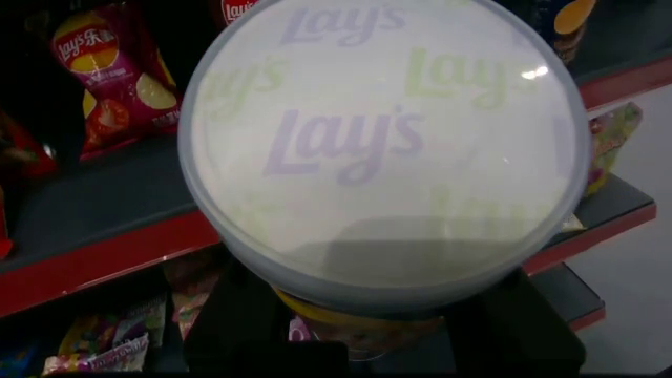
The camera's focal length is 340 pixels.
Estimate depth: pixel (181, 237). Answer: Looks like 348 millimetres.
What's the camera depth reading for pixel (172, 246)? Answer: Roughly 348 millimetres from the viewpoint.
What is the distance between the camera and pixel (97, 87)? Answer: Depth: 424 millimetres.
Is pixel (110, 93) in excess of 200 millimetres from the lens? Yes or no? Answer: yes
What distance is pixel (86, 129) from the camera at? Answer: About 459 millimetres from the camera.
Looking at this photo, what's the depth of pixel (174, 349)? Answer: Pixel (174, 349) sits about 667 millimetres away.
distance camera pixel (135, 228) Answer: Looks like 339 millimetres.
